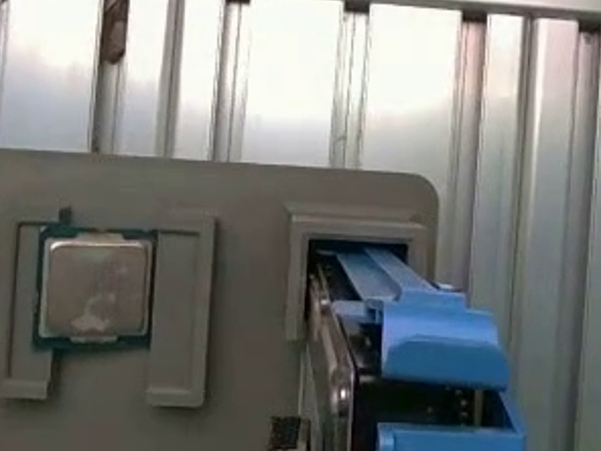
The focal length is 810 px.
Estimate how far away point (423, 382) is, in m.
0.112
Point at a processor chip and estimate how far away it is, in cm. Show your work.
Pixel: (96, 273)
Edges: (90, 347), (98, 233)
Size in the image = sqrt((98 - 90)**2 + (347 - 233)**2) = 114 px
Actual size ~ 3.5 cm
Depth = focal length * actual size / size in the image = 810 * 3.5 / 114 = 24.9 cm
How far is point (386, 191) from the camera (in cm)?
26.2
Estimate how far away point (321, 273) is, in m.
0.211
